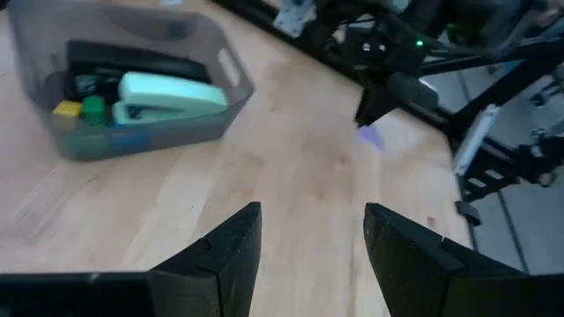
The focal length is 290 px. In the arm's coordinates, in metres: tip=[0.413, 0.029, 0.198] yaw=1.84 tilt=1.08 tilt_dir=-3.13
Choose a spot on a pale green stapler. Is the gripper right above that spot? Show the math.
Pale green stapler: at (172, 95)
Spot straight below the gripper: (201, 310)
Gap right in the picture: about -0.077 m
Gap up in the picture: about 0.184 m
Picture right, in the arm's axes = (cos(yaw), sin(yaw)) = (cos(1.84), sin(1.84)) = (-0.266, 0.964)
Picture up, in the arm's axes = (-sin(yaw), cos(yaw)) = (-0.964, -0.266)
Move = gap right * picture right + gap up * picture up = -0.077 * (-0.266, 0.964) + 0.184 * (-0.964, -0.266) = (-0.157, -0.123) m
Goal = tip + move = (0.413, 0.029) + (-0.157, -0.123) = (0.256, -0.094) m
Length of the move = sqrt((-0.157)^2 + (-0.123)^2) = 0.199 m
Lined up (within 0.02 m)? 0.199 >= 0.02, so no
